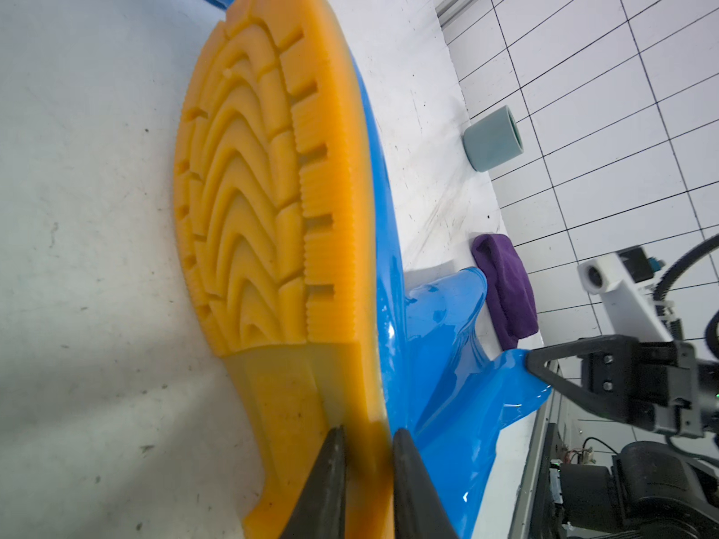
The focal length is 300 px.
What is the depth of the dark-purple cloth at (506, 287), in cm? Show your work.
True size ≈ 12.7 cm
Opposite edges: (491, 234), (521, 338)
Size in pixels = √((521 − 491)² + (338 − 234)²) = 108 px
Depth = focal length × true size / size in pixels = 300 × 12.7 / 108 = 35.3 cm
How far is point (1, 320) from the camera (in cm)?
7.5
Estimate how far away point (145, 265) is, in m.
0.102
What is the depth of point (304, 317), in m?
0.077
